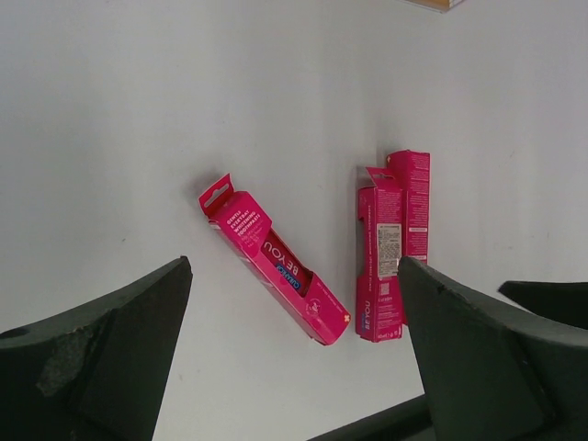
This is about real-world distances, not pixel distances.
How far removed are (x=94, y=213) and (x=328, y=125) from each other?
9.18 inches

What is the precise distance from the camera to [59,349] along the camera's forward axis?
68mm

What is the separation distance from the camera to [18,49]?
0.249 m

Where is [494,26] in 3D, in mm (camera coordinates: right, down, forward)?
(283, -282, 509)

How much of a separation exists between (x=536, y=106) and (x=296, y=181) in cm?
45.4

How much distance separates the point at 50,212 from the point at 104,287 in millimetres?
67

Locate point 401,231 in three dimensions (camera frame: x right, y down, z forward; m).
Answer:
(0.111, 0.008, 0.382)

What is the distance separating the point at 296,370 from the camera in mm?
356

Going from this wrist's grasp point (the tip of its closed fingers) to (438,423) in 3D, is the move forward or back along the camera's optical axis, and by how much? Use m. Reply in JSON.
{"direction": "back", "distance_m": 0.040}

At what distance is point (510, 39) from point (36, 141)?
61.2 cm

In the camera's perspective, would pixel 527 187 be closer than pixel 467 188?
No

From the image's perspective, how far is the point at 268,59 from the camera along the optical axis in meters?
0.340

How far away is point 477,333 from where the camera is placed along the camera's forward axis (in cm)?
8.5

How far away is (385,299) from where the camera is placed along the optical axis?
36.7cm

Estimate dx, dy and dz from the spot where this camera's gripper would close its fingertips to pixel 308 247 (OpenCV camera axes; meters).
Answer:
(0.013, 0.007, 0.213)

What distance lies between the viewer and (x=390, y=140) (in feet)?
1.357

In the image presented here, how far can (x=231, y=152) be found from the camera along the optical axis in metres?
0.323

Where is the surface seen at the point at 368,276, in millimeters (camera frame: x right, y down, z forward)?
(75, 55, 374)

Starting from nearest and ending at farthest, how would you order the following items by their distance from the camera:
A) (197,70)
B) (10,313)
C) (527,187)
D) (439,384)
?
(439,384) < (10,313) < (197,70) < (527,187)

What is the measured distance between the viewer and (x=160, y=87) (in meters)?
0.294

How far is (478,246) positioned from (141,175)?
433 millimetres

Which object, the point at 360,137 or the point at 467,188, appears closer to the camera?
the point at 360,137

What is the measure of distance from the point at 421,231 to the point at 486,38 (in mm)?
320

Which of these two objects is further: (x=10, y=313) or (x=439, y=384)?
(x=10, y=313)

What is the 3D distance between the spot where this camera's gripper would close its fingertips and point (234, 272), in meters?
0.186

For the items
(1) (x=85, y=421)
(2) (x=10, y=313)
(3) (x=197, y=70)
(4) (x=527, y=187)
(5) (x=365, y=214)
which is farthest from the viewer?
(4) (x=527, y=187)

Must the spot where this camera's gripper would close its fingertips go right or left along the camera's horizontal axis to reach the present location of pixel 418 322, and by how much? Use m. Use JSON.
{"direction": "right", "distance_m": 0.044}
